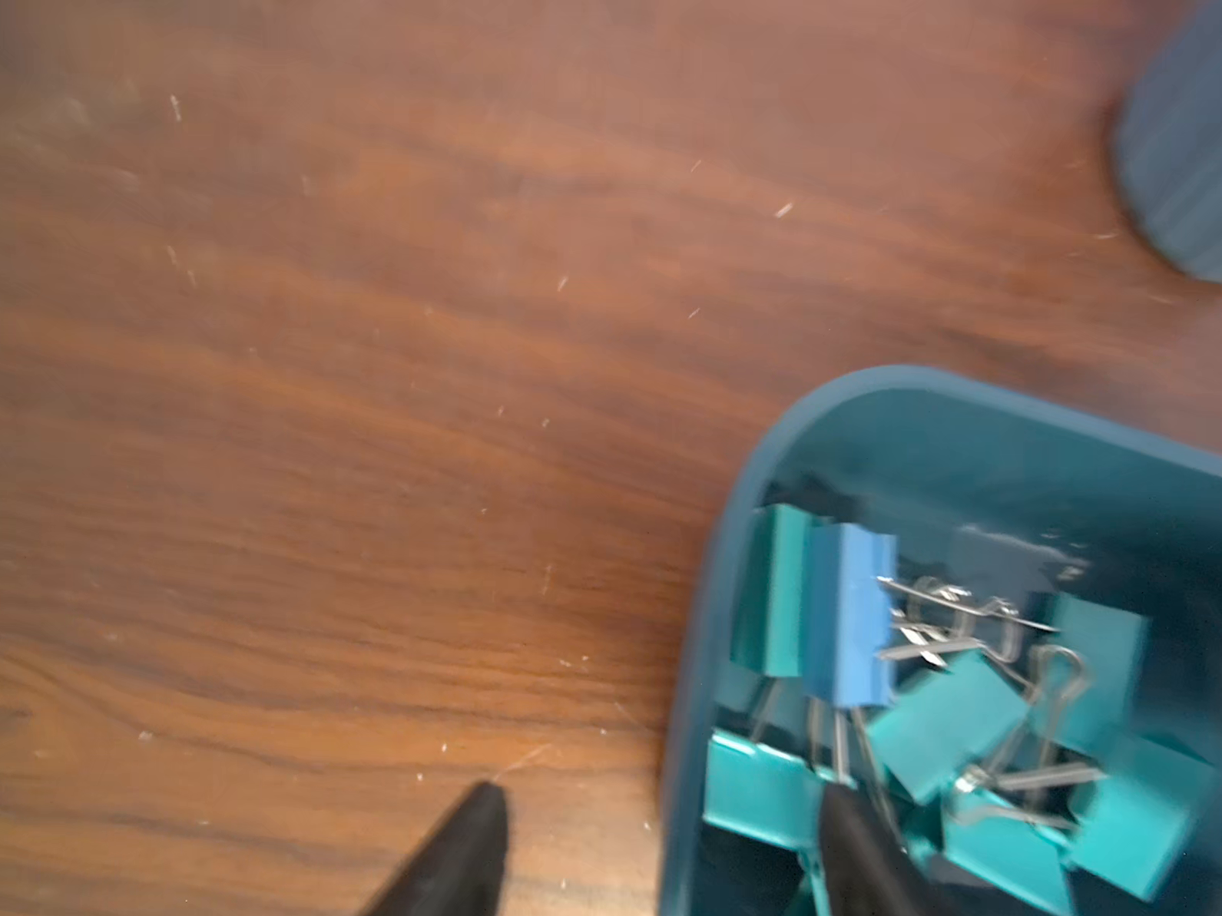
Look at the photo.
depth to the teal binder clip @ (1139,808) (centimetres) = 17.1
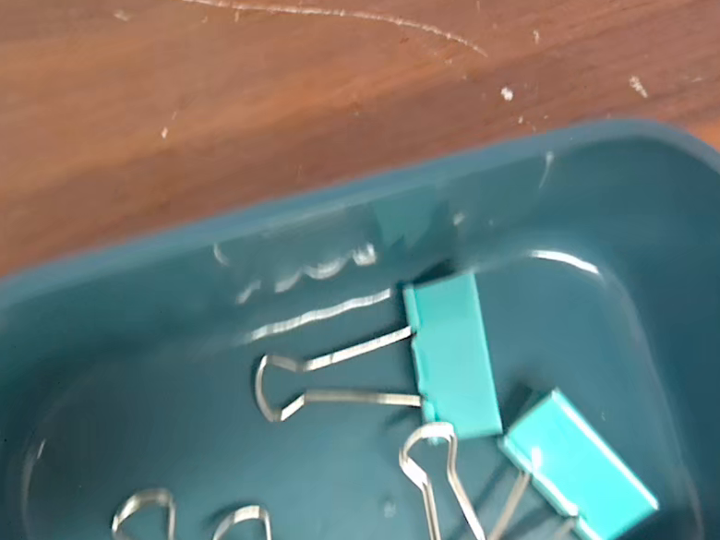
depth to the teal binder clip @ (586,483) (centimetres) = 21.6
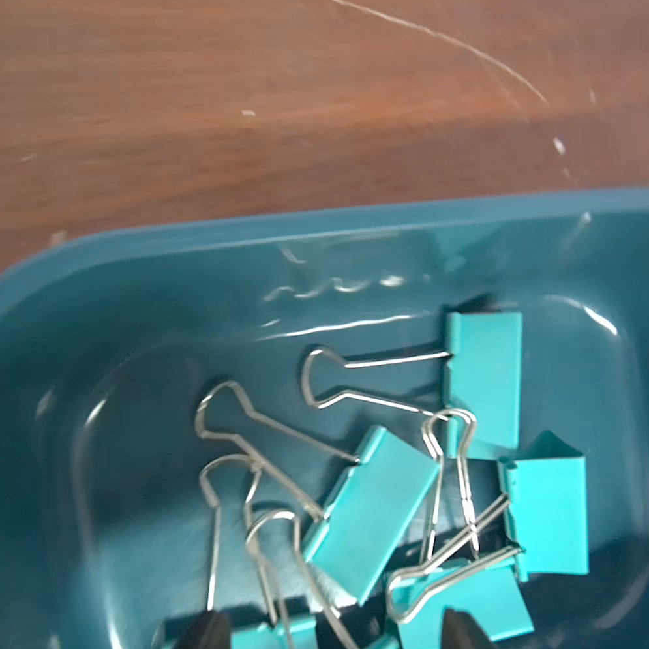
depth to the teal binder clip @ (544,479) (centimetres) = 16.7
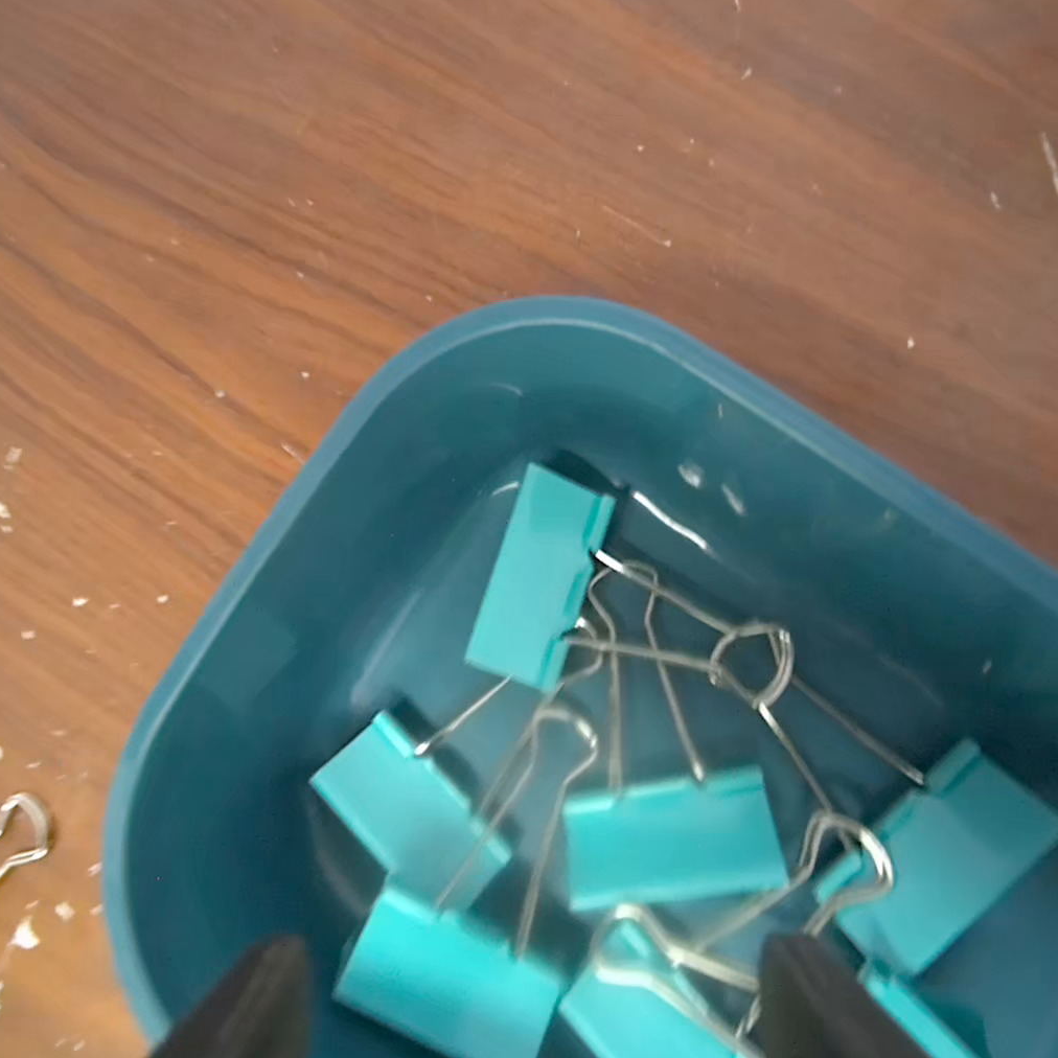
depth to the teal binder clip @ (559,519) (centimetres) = 18.4
